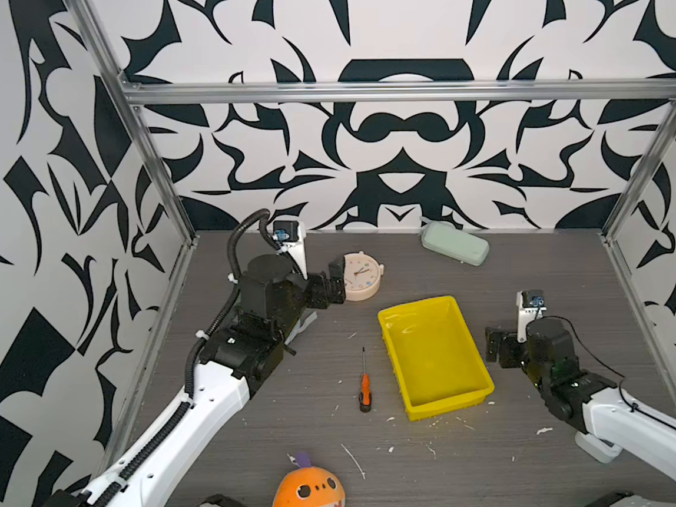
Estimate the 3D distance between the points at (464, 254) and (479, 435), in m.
0.455
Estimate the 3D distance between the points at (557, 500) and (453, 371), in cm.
30.3
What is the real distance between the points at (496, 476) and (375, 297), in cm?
47.7
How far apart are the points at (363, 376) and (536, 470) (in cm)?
38.1
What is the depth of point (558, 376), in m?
0.676
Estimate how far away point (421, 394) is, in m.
0.929
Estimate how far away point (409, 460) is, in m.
0.858
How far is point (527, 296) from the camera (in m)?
0.778
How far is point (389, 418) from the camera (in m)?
0.904
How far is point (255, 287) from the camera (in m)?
0.547
